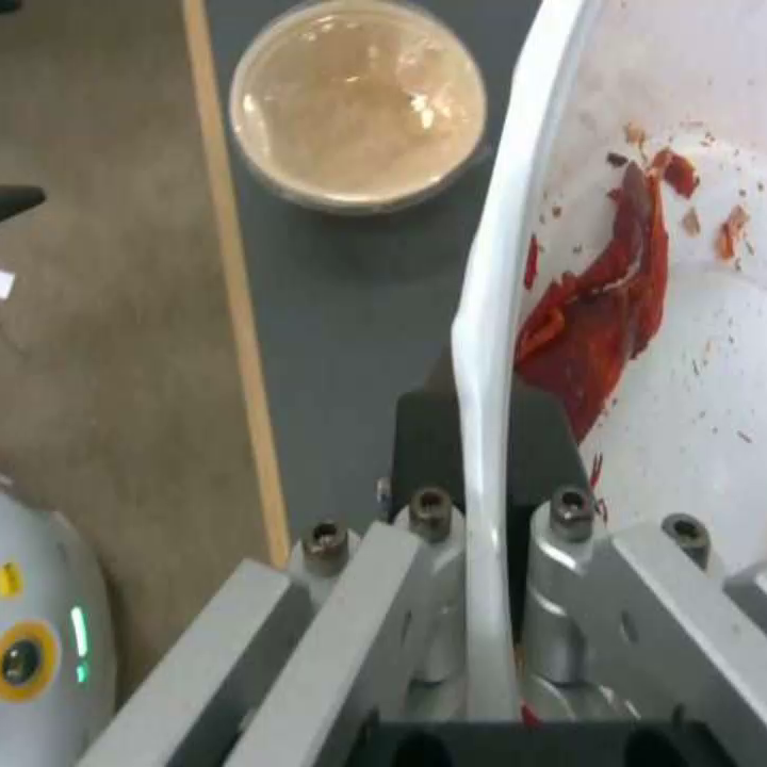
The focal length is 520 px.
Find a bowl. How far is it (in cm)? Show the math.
Position in the image: (358, 102)
Edges: (229, 107), (486, 107)
Size in the image = 486 − 229 = 257 px
Physical size ≈ 21.7 cm
Distance = focal length × physical size ÷ size in the image = 520 × 21.7 ÷ 257 = 43.9 cm
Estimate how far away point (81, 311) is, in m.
1.134
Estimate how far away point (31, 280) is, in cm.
112.0
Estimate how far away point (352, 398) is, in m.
0.444
